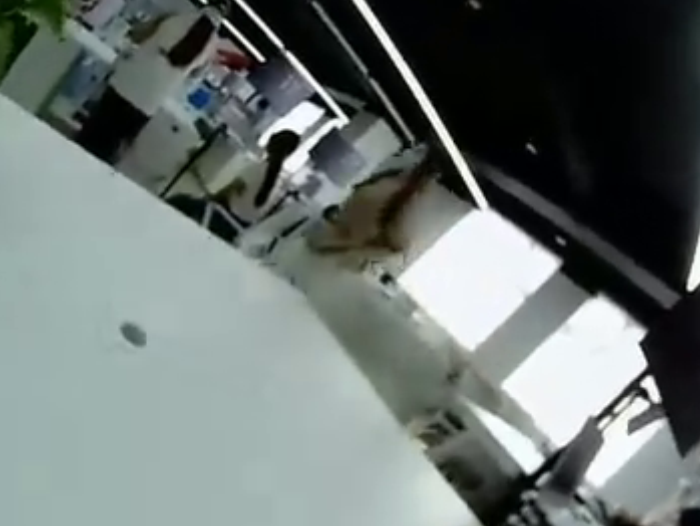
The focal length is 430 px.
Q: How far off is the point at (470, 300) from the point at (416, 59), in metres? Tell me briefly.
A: Roughly 3.08 metres in a straight line.
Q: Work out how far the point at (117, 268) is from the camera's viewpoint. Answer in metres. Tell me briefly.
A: I'd estimate 0.55 metres.
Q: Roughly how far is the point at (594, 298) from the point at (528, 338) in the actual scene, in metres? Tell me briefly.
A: Roughly 0.97 metres.
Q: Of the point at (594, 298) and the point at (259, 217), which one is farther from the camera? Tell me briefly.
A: Looks like the point at (594, 298).
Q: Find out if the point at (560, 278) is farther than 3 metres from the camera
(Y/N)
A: Y
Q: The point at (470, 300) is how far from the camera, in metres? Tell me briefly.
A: The depth is 5.31 metres.
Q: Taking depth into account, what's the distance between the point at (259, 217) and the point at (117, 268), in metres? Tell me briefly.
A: Around 2.33 metres, point to point.
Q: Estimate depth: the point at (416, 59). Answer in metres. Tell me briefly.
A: Depth: 4.25 metres.
